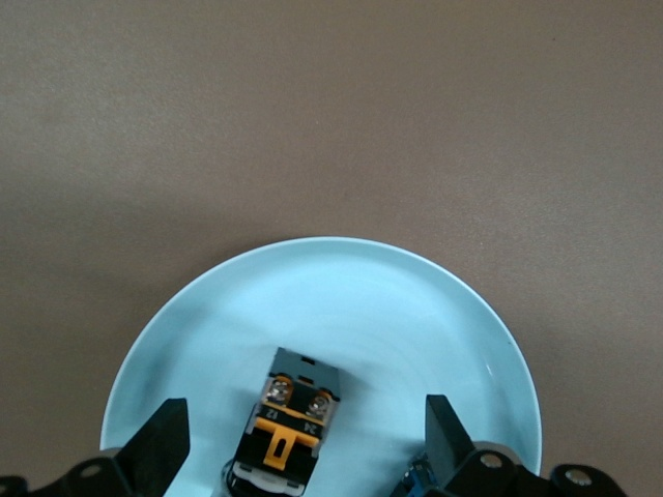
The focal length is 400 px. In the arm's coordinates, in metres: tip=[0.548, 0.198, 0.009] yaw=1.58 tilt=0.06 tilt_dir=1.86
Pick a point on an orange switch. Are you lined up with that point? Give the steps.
Orange switch: pixel (289, 431)
Spot straight below the gripper: (309, 404)
Offset right in the picture ≈ -0.008 m
Offset up in the picture ≈ -0.003 m
Picture right, in the arm's axes = (cos(yaw), sin(yaw)) = (cos(1.58), sin(1.58)) = (-0.009, 1.000)
Picture up, in the arm's axes = (-sin(yaw), cos(yaw)) = (-1.000, -0.009)
Move = offset right × picture right + offset up × picture up = -0.008 × (-0.009, 1.000) + (-0.003) × (-1.000, -0.009) = (0.003, -0.008) m
Goal = tip + move = (0.548, 0.198) + (0.003, -0.008) = (0.551, 0.190) m
Distance to move = √(0.003² + (-0.008)²) = 0.009 m
Lined up (within 0.02 m)? 0.009 < 0.02, so yes
